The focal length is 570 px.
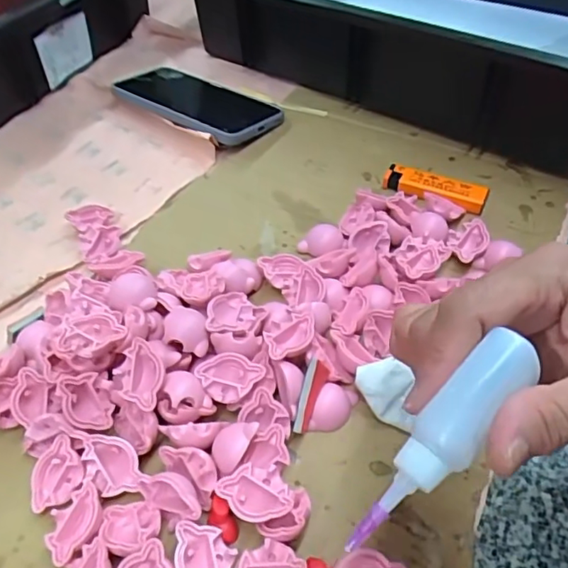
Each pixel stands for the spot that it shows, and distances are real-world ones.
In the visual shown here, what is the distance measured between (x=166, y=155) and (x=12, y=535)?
322 mm

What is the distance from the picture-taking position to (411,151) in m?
0.501

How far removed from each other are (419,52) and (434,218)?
12.8cm

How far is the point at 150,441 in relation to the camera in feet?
0.978

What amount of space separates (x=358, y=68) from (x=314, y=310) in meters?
0.251

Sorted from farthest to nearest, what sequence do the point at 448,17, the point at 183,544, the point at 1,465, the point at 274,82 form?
1. the point at 448,17
2. the point at 274,82
3. the point at 1,465
4. the point at 183,544

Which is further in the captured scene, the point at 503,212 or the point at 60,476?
the point at 503,212

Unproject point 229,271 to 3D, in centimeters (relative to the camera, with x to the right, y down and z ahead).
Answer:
(-3.6, -0.8, 37.3)

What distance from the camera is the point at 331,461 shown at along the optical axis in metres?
0.311

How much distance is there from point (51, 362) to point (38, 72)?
348 mm

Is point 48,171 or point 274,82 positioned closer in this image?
point 48,171

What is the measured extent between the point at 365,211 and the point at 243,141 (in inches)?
5.31

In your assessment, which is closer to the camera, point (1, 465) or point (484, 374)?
point (484, 374)

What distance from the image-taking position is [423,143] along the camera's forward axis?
507 mm

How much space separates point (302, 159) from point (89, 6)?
280 millimetres

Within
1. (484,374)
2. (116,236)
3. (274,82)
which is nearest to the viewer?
(484,374)

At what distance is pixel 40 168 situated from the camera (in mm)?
492

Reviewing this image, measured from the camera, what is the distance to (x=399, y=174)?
0.460 meters

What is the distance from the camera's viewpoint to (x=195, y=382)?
318mm

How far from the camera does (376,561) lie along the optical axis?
0.216 metres

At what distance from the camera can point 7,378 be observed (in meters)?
0.327

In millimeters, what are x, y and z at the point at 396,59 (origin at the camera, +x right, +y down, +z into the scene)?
(88, -177, 447)

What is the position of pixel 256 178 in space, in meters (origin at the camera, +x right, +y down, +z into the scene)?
(-0.022, -0.087, 0.467)
